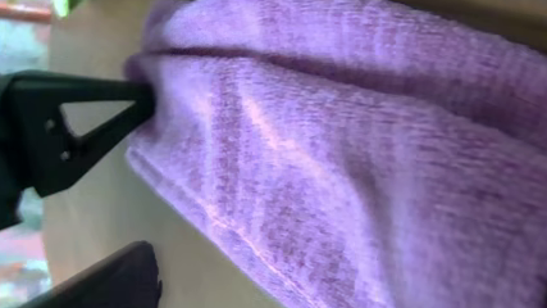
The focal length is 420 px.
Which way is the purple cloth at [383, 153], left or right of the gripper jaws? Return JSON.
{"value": "right"}
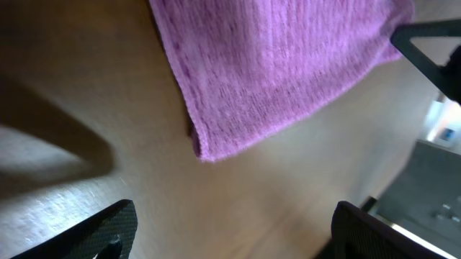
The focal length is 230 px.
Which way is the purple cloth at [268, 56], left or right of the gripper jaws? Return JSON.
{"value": "right"}
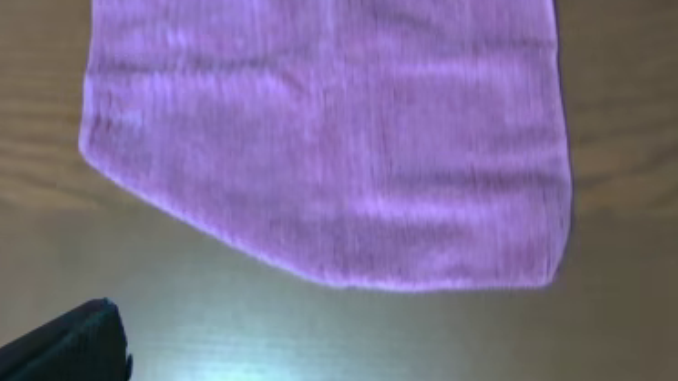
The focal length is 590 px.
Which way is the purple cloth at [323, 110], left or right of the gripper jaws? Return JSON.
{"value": "left"}
